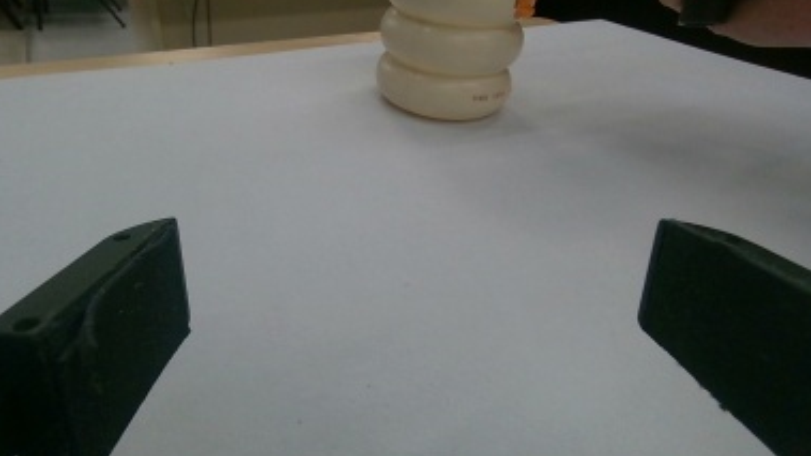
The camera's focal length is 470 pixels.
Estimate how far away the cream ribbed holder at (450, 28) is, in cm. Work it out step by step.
Real span: about 9.4 cm
Edges: (384, 44), (521, 44)
Span in the image = 521 - 384 = 137 px
Distance = focal length * real span / span in the image = 470 * 9.4 / 137 = 32.2 cm
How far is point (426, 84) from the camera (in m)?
0.322
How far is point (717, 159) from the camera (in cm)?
32.7
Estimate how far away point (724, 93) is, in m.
0.442
